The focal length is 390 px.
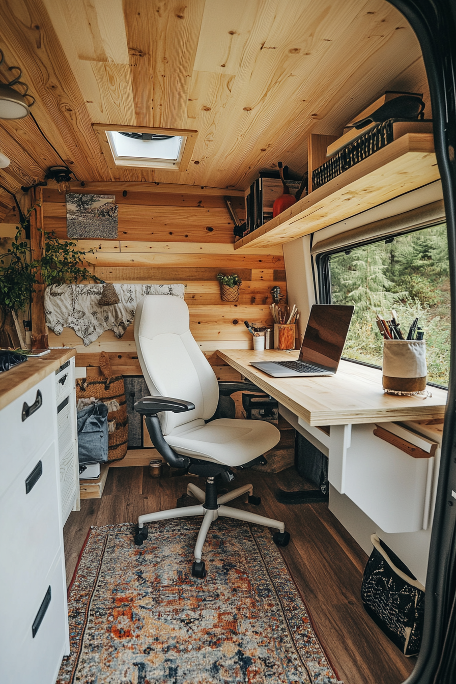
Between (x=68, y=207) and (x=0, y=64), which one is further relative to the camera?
(x=68, y=207)

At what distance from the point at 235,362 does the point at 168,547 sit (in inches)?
42.2

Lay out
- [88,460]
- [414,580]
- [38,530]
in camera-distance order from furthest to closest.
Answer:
1. [88,460]
2. [414,580]
3. [38,530]

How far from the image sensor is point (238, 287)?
3.04 meters

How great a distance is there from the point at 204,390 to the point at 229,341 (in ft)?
3.02

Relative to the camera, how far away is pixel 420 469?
1.27 meters

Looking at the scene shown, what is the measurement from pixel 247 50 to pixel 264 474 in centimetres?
243

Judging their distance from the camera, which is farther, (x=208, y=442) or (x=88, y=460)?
(x=88, y=460)

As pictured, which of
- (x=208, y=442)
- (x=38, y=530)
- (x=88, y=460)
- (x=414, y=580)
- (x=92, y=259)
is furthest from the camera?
(x=92, y=259)

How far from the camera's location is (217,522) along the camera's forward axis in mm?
2195

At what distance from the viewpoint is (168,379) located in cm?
214

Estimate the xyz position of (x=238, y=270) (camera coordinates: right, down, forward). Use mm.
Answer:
(87, -570, 3141)

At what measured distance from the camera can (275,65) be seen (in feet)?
4.91

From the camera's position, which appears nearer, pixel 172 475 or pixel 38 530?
pixel 38 530

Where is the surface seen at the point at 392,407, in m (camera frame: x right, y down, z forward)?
(0.54, 0.22, 1.30)

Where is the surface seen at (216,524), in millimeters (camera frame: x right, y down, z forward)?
(-66, 1007, 2174)

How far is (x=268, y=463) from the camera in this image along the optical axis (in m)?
2.81

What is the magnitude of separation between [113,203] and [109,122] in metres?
0.97

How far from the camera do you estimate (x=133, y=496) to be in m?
2.51

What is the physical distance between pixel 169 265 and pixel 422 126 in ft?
7.08

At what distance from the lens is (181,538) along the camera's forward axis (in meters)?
2.05

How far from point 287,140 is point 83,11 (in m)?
1.21

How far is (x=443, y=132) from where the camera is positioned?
3.32ft
